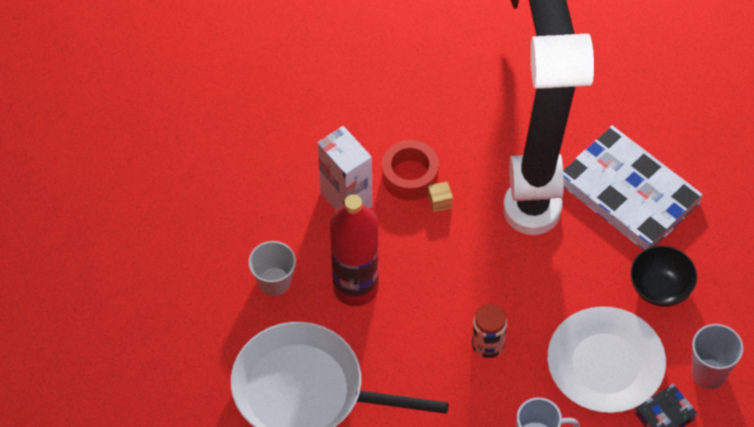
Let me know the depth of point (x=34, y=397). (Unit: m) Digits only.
3.60
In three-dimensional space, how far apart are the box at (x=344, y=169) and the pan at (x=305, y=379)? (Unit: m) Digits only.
0.40
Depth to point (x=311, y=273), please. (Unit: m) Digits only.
3.73
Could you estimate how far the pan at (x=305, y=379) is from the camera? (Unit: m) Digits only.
3.61
